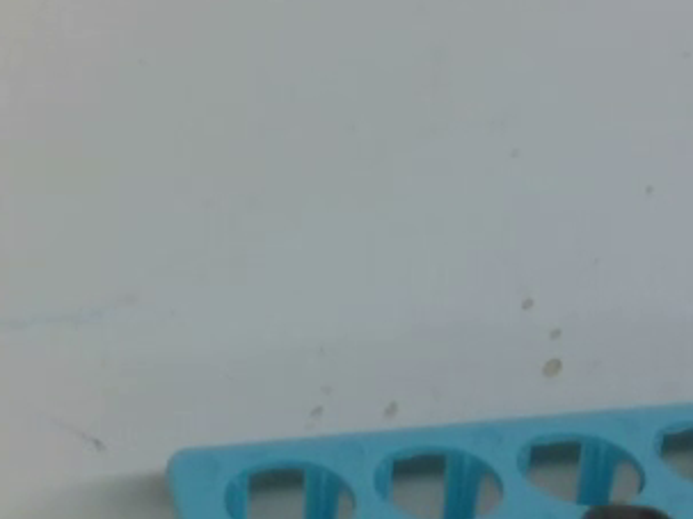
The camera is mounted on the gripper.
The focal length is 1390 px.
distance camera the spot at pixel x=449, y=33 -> 29.8 centimeters.
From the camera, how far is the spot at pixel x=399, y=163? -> 31.0 centimeters.
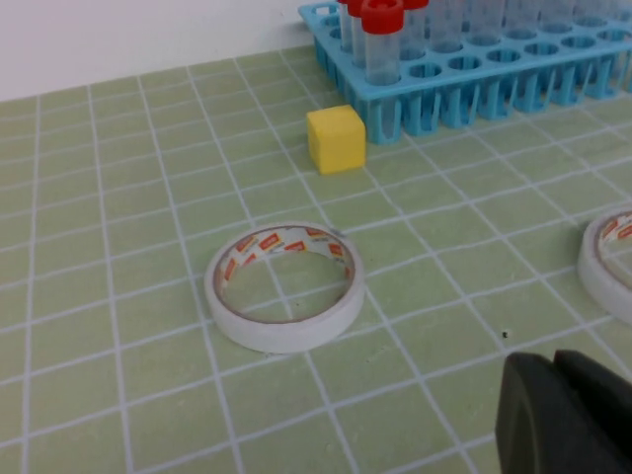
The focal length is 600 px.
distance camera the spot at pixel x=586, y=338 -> 31.0 centimeters.
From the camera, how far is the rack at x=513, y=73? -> 46.1 centimeters.
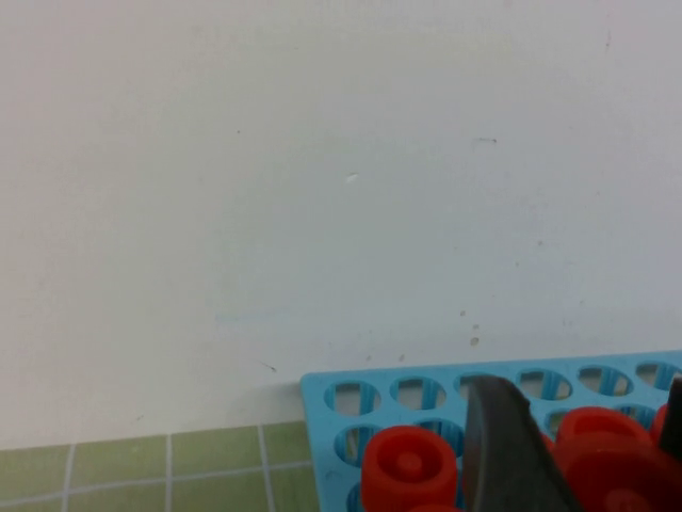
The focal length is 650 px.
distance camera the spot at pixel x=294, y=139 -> 29.4 centimeters.
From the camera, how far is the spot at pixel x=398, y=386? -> 33.0 centimeters.
